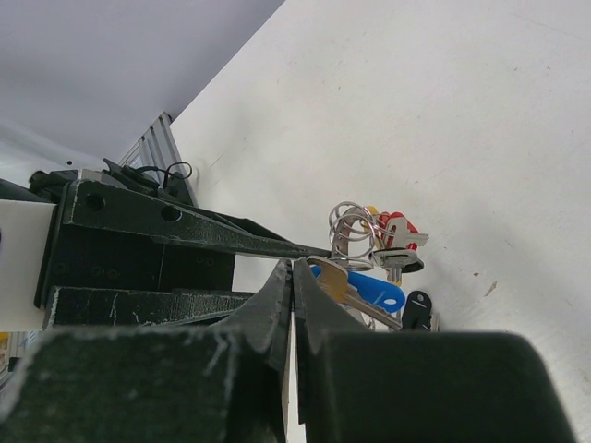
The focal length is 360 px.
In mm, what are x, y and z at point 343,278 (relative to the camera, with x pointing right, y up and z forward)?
(22, -26, 172)

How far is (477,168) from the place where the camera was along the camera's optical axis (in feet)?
1.096

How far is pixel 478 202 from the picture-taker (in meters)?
0.322

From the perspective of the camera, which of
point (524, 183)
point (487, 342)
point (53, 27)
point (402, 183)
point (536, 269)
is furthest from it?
point (53, 27)

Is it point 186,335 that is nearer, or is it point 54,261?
point 186,335

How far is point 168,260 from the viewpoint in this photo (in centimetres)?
18.2

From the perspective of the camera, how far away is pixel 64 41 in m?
0.606

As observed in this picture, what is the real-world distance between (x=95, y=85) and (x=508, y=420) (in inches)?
31.72

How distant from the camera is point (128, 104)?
721mm

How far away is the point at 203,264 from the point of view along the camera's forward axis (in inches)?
7.92

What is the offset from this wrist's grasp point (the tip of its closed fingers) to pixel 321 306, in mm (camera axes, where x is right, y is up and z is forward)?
(8, -4, -57)

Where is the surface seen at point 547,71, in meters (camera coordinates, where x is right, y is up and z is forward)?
(0.233, 0.142, 0.332)

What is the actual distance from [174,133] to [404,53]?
1.509ft

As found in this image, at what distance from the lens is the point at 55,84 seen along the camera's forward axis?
0.643 m

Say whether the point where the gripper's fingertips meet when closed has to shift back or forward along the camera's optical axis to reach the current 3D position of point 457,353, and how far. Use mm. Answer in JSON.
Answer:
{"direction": "back", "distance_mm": 117}

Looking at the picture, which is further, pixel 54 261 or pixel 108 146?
pixel 108 146

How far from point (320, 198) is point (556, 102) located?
24.4 centimetres

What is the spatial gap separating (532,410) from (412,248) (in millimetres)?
182

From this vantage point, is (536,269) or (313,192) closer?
(536,269)

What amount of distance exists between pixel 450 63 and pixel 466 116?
7.9 centimetres

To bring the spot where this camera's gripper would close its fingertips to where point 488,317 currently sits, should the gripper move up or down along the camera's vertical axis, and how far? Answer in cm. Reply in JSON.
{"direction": "down", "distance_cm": 5.7}

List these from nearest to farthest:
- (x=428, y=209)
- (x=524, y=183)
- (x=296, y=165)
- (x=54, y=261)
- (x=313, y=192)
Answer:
(x=54, y=261) → (x=524, y=183) → (x=428, y=209) → (x=313, y=192) → (x=296, y=165)

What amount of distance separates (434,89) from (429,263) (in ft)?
0.652

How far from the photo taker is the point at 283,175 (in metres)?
0.481

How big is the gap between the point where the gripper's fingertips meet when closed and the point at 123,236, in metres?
0.085

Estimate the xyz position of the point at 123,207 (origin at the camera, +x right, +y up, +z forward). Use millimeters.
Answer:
(-80, 8, 165)

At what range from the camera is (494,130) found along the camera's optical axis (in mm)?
339
